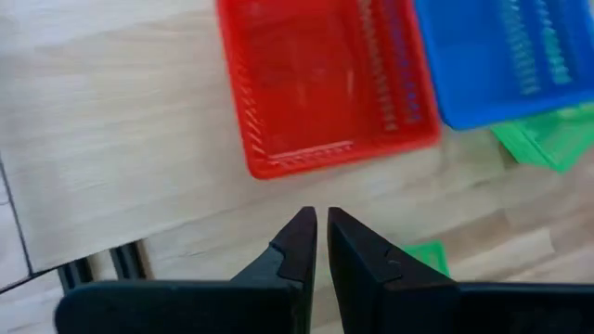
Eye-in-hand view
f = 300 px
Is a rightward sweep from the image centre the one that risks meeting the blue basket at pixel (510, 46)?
yes
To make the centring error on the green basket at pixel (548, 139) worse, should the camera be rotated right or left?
left
